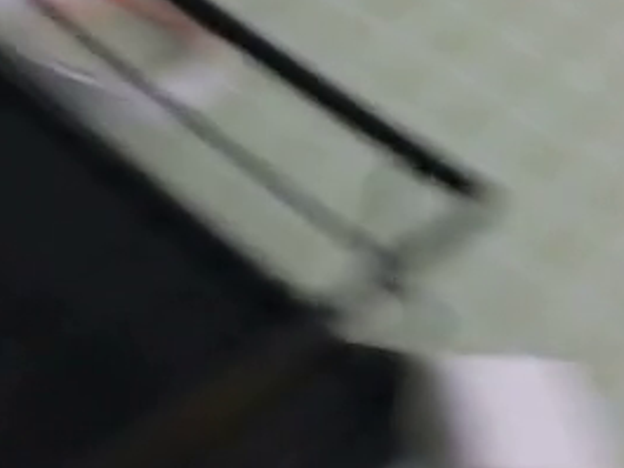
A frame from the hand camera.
Let me know the depth of the surface at (264, 245). Use centimeters. Roughly is fine.

63 centimetres

Estimate the distance between the camera and the surface at (177, 389). Use centimeters. Roughly is fine.

53 centimetres

Which lies at the greater depth: the surface at (594, 283) or the surface at (166, 375)?

the surface at (594, 283)

Say how far the surface at (177, 389) is from the surface at (538, 386). Use centimeters. Roughly is fine.

15 centimetres

Estimate the true distance between the surface at (486, 363) and the surface at (166, 375). Use centimeters. Roughly is fine.

13 centimetres

distance camera the surface at (538, 386)
Use centimeters. Roughly is fine.

58 centimetres

how far between the surface at (340, 400) and the surface at (264, 245)
Use centimeters. Roughly is fine.

12 centimetres

